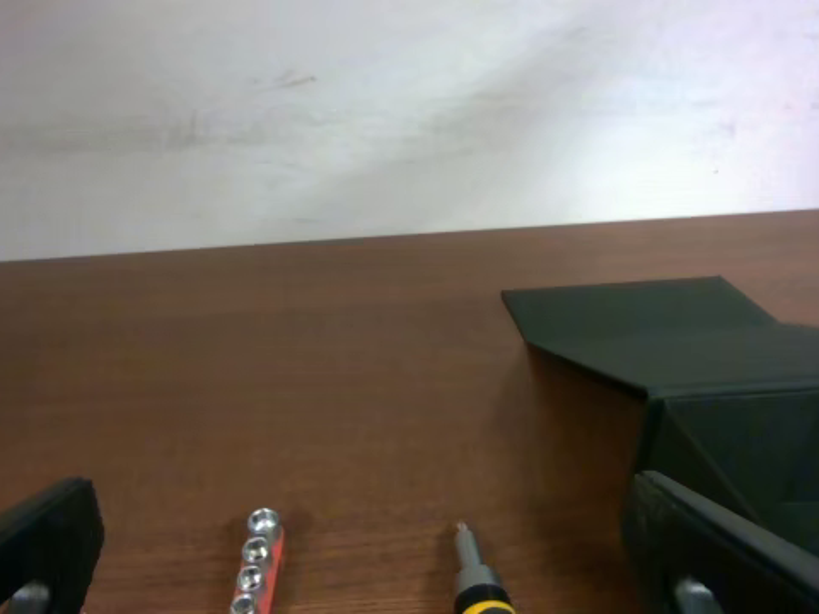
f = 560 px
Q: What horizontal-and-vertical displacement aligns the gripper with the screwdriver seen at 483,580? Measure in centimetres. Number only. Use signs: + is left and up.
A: -5.2, -14.0
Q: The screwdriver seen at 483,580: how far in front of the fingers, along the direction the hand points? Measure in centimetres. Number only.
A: 9.3
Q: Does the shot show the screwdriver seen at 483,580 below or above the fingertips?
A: below
